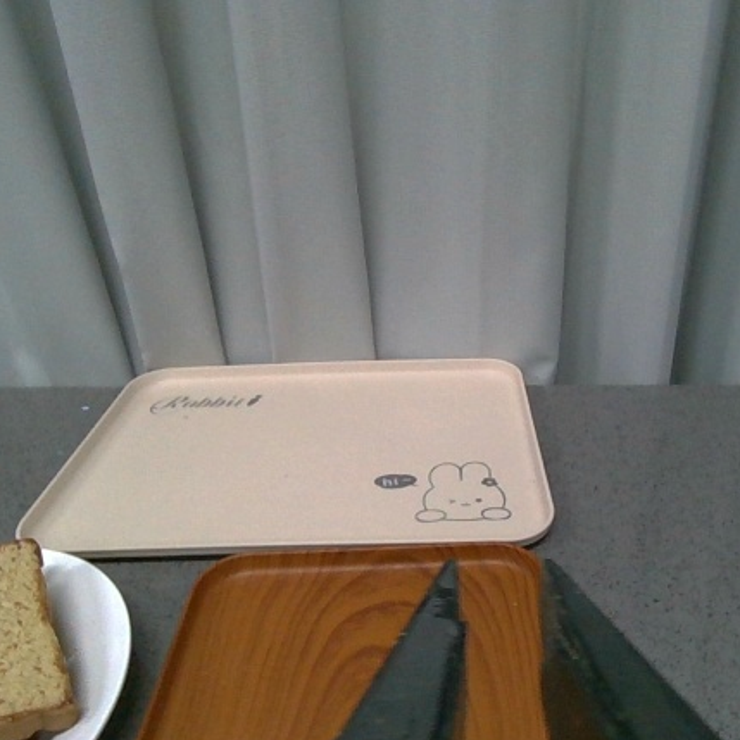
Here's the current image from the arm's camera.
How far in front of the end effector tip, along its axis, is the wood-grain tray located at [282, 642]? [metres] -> 0.202 metres.
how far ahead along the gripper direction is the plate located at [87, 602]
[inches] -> 8.3 inches.
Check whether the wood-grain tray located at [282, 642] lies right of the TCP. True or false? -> False.
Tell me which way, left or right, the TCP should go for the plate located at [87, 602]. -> Left.
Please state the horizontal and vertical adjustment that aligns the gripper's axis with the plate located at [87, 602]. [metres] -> Left 0.203 metres / down 0.216 metres.
